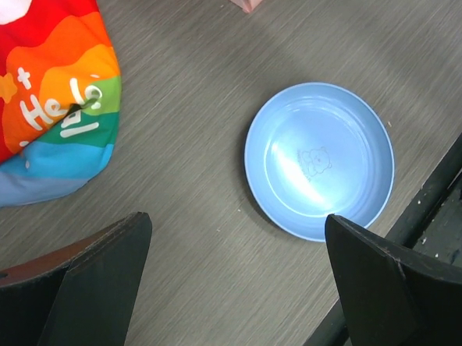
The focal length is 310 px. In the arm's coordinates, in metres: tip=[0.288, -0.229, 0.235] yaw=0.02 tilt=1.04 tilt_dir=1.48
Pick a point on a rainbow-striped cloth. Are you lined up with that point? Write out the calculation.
Rainbow-striped cloth: at (57, 72)
Going straight down, the gripper lands at: (203, 225)
Error right in the image ≈ -0.142 m
Error up in the image ≈ 0.138 m
Image right, in the arm's axes = (cos(yaw), sin(yaw)) = (cos(0.02), sin(0.02)) = (1.000, 0.020)
Image up, in the arm's axes = (-sin(yaw), cos(yaw)) = (-0.020, 1.000)
Move = error right · image right + error up · image up = -0.142 · (1.000, 0.020) + 0.138 · (-0.020, 1.000) = (-0.145, 0.135) m
Goal = tip + move = (0.288, -0.229) + (-0.145, 0.135) = (0.143, -0.094) m
Length of the move = √((-0.145)² + 0.135²) = 0.198 m
Lined up (within 0.02 m)? 0.198 ≥ 0.02, so no
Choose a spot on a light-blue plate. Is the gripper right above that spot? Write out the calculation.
Light-blue plate: at (320, 157)
Going straight down, the gripper lands at: (203, 225)
Error right in the image ≈ 0.149 m
Error up in the image ≈ 0.087 m
Image right, in the arm's axes = (cos(yaw), sin(yaw)) = (cos(0.02), sin(0.02)) = (1.000, 0.020)
Image up, in the arm's axes = (-sin(yaw), cos(yaw)) = (-0.020, 1.000)
Move = error right · image right + error up · image up = 0.149 · (1.000, 0.020) + 0.087 · (-0.020, 1.000) = (0.147, 0.090) m
Goal = tip + move = (0.288, -0.229) + (0.147, 0.090) = (0.435, -0.139) m
Length of the move = √(0.147² + 0.090²) = 0.172 m
Lined up (within 0.02 m)? 0.172 ≥ 0.02, so no
